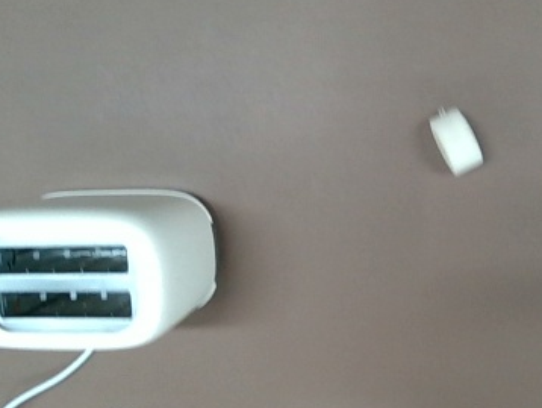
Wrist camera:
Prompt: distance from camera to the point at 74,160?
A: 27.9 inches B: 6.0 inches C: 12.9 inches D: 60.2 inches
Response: A

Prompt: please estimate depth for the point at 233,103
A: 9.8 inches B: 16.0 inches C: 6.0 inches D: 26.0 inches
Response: D

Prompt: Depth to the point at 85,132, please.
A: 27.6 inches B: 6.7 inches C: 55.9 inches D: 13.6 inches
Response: A

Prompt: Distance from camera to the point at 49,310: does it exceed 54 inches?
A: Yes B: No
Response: B

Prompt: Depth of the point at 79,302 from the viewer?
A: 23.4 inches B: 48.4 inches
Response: A

